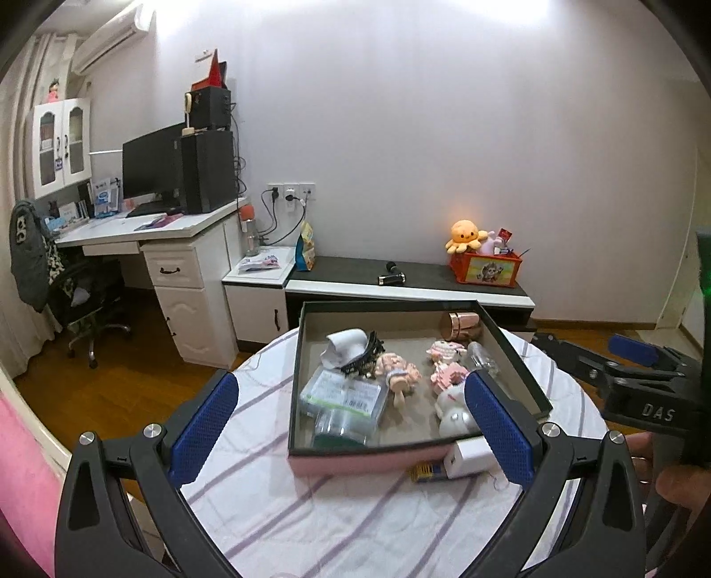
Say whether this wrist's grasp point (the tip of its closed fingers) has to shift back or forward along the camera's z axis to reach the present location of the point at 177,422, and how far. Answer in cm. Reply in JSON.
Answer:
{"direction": "back", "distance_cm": 6.4}

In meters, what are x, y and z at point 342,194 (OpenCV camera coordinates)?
(-0.032, -0.492, 1.315)

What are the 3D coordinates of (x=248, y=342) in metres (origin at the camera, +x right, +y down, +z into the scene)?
(-0.522, 0.256, 1.338)

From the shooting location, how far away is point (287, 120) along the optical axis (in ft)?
3.728

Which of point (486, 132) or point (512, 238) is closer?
point (486, 132)

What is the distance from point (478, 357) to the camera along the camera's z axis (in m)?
0.349

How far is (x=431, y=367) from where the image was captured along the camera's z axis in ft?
1.186

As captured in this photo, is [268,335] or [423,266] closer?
[268,335]

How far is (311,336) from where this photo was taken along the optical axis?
0.410 meters

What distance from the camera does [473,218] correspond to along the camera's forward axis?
131.0 centimetres

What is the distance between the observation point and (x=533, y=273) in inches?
55.89

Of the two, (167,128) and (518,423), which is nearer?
(518,423)

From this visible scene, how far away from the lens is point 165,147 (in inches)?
41.14

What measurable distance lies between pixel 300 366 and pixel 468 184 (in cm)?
130.1

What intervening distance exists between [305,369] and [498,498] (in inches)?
11.25

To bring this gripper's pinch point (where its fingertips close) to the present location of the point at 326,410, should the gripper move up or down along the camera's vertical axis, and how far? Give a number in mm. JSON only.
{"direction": "down", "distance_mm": 77}

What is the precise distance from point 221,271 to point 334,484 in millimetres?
1123

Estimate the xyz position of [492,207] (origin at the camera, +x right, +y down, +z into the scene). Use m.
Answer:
(0.764, -0.454, 1.268)

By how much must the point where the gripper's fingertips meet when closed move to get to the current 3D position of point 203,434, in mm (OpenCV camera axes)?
(-48, 13, -57)

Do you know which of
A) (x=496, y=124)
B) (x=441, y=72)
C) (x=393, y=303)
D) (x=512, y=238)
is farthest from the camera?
(x=512, y=238)

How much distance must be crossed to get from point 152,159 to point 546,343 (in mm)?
2612

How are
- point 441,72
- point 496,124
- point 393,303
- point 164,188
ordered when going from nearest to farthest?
point 393,303 → point 441,72 → point 496,124 → point 164,188

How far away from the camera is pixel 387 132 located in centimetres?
114.3

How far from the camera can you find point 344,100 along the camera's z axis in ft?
3.527

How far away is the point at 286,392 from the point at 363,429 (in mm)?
125

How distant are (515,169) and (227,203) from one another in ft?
4.891

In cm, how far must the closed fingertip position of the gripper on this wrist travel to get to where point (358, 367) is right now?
18.1
